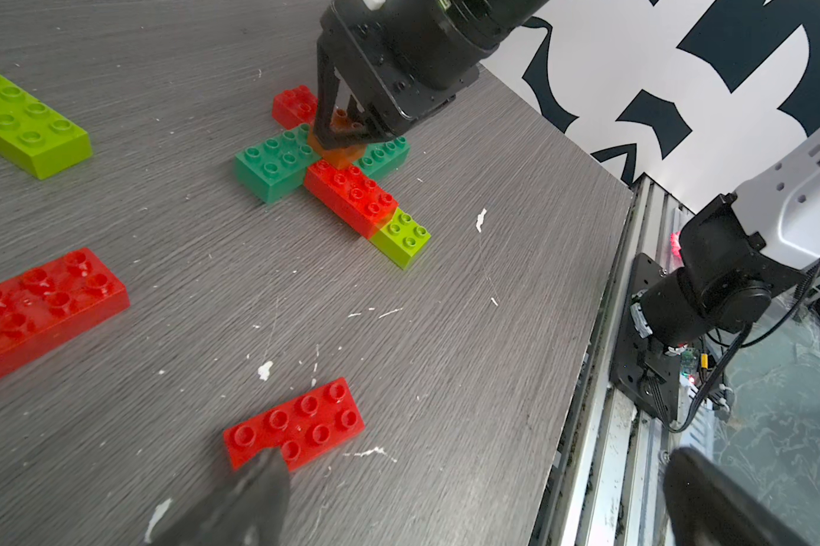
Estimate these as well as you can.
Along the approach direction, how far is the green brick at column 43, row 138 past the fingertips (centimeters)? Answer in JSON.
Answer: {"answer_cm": 17.0}
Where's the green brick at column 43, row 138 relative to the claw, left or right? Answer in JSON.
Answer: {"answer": "left"}
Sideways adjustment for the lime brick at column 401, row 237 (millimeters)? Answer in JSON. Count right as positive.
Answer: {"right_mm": -54}
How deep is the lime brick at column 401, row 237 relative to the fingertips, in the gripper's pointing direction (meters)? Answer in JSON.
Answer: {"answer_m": 0.229}
